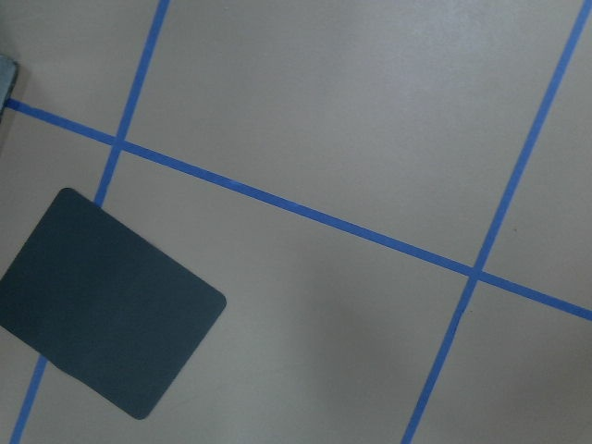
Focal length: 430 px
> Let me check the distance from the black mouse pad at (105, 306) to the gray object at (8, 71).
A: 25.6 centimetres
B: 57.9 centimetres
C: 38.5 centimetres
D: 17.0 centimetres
A
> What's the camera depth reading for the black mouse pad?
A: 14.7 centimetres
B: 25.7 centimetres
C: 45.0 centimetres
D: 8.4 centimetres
C
